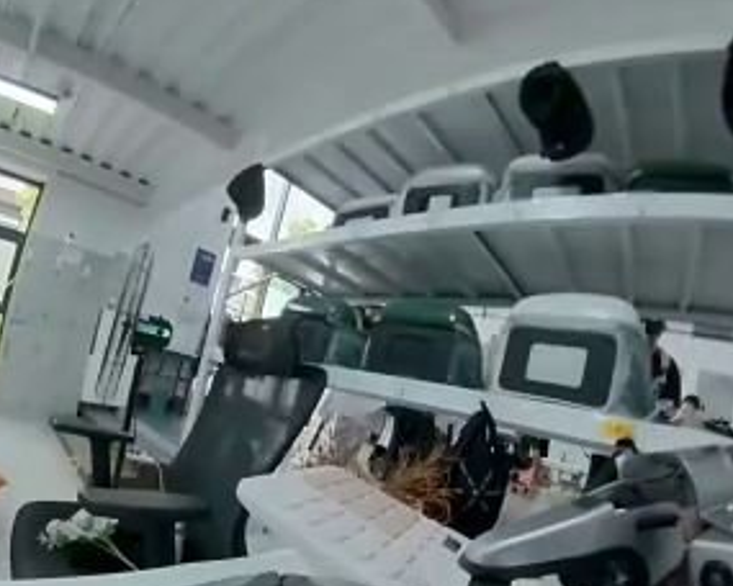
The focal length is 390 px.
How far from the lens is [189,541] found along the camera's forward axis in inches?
29.42

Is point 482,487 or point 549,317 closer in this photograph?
point 482,487

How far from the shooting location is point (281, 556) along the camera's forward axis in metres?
0.542

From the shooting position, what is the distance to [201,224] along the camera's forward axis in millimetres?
4747

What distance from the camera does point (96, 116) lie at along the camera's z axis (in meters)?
2.890

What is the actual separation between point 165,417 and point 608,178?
13.327 ft

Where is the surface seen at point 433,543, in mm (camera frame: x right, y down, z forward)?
(43, 133, 187)

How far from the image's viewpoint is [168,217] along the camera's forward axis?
14.186 ft

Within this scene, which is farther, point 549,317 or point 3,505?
point 3,505

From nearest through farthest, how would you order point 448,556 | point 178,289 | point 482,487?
point 448,556, point 482,487, point 178,289

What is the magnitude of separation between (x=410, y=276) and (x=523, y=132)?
0.608 meters

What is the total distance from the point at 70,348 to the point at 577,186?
3.978 m

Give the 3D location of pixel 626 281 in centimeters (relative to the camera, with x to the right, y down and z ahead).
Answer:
(73.8, -6.1, 108.1)

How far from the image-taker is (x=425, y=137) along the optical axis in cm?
137.8

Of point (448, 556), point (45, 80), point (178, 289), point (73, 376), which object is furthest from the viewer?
point (178, 289)

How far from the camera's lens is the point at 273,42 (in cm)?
223.8

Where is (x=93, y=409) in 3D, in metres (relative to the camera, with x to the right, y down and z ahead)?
(-2.716, 1.081, 3.152)

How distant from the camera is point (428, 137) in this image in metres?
1.364

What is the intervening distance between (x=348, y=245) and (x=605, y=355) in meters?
0.746

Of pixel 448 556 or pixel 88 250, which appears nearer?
pixel 448 556

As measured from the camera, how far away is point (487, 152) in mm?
1377

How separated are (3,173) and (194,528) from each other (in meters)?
4.451

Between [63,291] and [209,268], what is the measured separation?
1.939 metres
